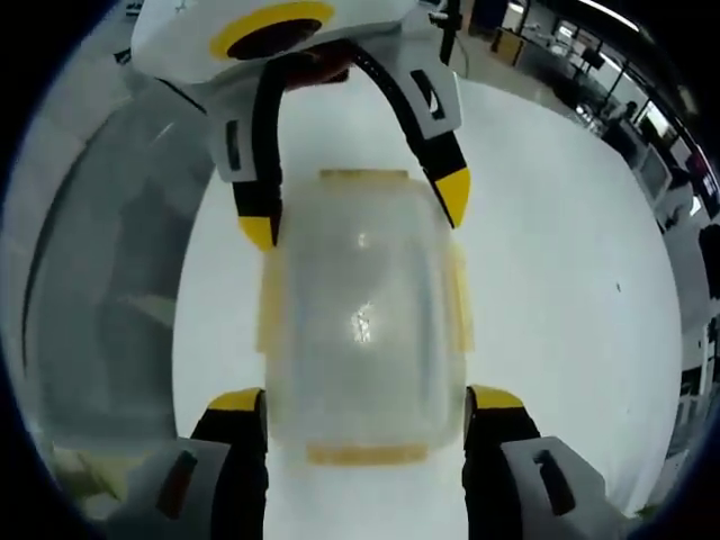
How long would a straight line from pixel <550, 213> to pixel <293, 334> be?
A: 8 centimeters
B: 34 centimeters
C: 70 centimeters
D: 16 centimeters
B
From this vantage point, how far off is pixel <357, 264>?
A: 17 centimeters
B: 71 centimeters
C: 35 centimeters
A
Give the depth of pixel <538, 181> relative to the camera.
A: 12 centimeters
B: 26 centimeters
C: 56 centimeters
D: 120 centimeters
B
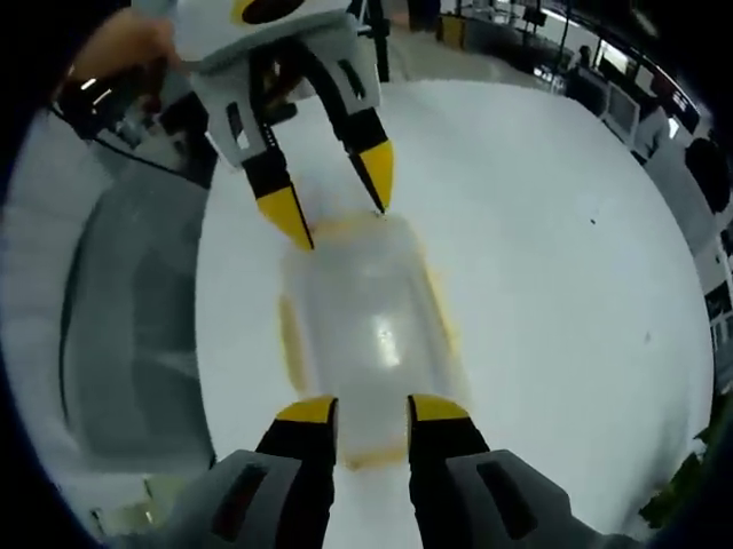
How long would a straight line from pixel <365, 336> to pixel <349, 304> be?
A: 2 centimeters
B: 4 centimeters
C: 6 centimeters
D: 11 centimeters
B
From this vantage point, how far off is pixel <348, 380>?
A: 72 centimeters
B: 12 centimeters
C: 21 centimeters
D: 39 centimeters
C
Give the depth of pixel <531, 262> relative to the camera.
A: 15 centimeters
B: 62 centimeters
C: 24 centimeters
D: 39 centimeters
C
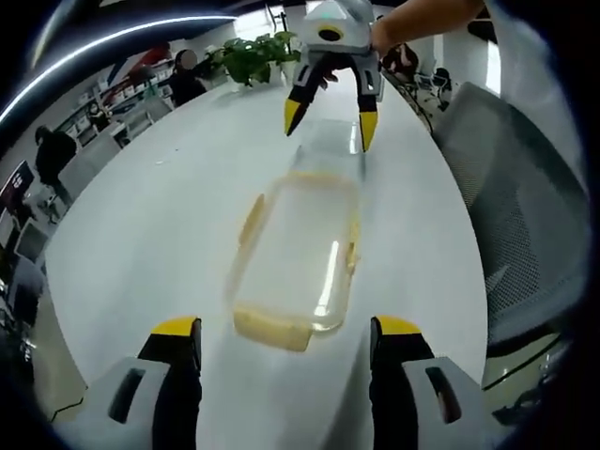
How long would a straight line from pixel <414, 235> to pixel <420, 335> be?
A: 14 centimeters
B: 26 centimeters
A
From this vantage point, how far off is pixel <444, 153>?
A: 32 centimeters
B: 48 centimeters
A
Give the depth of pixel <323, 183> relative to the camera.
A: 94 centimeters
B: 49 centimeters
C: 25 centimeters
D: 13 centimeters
C
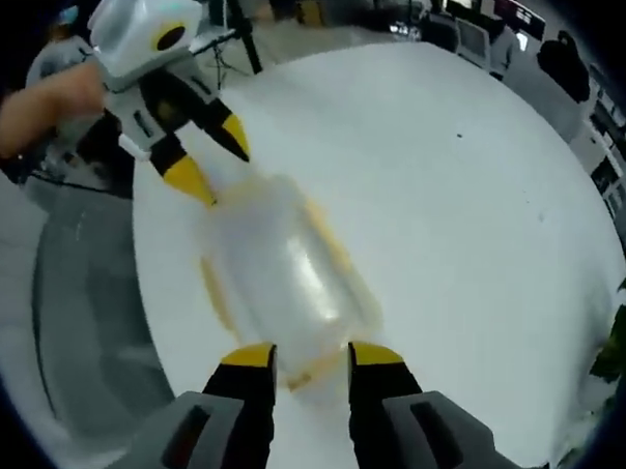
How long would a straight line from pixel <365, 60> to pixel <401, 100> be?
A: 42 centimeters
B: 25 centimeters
B
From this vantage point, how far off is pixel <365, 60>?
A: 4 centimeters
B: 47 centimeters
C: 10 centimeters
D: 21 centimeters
B
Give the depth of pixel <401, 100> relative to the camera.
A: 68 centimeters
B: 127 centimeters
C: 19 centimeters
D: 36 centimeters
D
